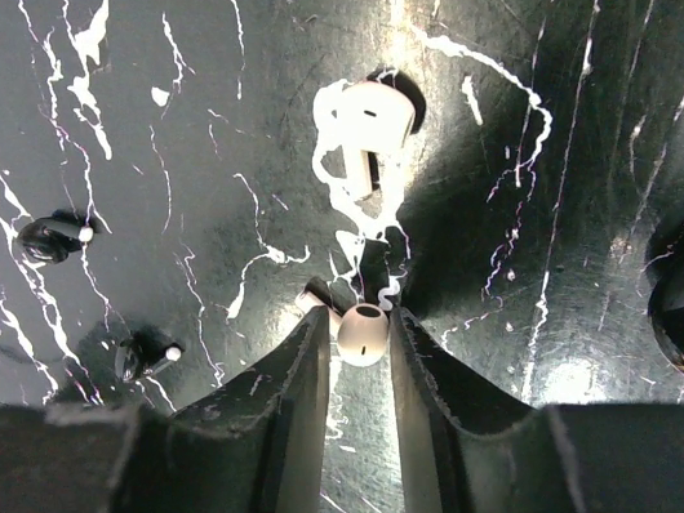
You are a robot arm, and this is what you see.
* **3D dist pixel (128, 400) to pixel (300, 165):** 6.8 inches.
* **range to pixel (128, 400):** 9.9 inches.
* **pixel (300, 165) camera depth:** 5.5 inches.
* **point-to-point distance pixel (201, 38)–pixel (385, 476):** 6.5 inches.
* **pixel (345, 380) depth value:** 7.0 inches.
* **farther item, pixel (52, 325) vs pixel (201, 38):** Pixel (52, 325).
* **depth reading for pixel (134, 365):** 8.4 inches.
